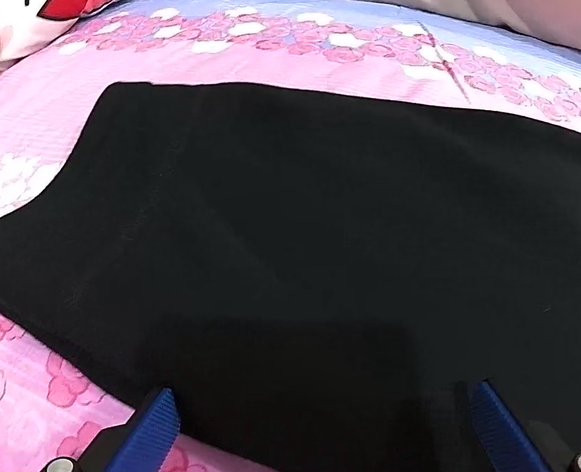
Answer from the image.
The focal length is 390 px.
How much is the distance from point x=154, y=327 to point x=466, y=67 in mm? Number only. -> 333
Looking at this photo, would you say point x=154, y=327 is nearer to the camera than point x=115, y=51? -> Yes
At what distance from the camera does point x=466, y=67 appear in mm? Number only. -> 313
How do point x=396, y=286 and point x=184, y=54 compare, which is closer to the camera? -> point x=396, y=286
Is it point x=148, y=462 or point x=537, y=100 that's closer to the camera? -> point x=148, y=462
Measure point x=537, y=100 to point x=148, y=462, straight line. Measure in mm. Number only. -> 374
